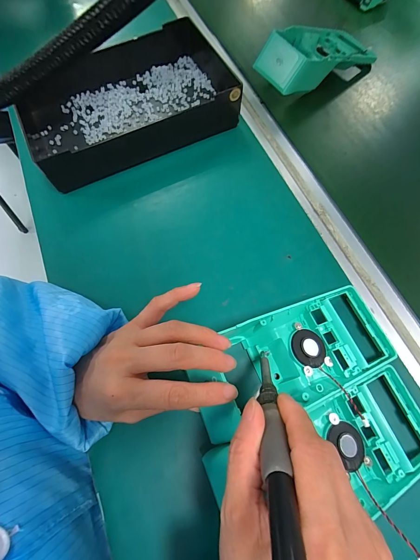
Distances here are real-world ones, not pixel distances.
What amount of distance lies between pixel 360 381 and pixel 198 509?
0.174 m

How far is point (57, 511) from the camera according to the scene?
7.09 inches

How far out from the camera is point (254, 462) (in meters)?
0.148

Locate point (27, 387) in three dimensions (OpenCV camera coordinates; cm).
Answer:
(-13.7, 8.1, 20.7)

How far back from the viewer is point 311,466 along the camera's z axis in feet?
0.427

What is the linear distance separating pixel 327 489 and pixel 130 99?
0.471 m

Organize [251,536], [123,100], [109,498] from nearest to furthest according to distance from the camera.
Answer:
1. [251,536]
2. [109,498]
3. [123,100]

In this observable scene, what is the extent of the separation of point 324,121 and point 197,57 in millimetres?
216

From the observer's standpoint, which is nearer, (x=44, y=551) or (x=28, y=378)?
(x=44, y=551)

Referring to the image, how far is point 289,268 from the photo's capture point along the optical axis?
304mm

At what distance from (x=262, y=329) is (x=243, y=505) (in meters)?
0.142

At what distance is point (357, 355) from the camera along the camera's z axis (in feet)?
0.826

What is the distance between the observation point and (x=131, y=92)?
39.5 cm

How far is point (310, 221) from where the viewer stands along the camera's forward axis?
32.8 centimetres

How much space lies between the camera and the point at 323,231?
1.055ft

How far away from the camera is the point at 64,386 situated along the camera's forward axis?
0.646 feet

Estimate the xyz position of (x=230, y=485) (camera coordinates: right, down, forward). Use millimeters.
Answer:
(11, 109, 147)

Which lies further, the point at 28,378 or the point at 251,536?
the point at 28,378

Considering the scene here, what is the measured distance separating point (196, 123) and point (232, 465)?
35.4 centimetres

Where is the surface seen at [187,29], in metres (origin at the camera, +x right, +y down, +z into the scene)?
(-0.031, -0.356, 0.391)

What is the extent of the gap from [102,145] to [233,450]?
1.063ft

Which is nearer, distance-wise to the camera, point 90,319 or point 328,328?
point 90,319

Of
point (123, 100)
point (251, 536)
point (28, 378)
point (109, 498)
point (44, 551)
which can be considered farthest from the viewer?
point (123, 100)
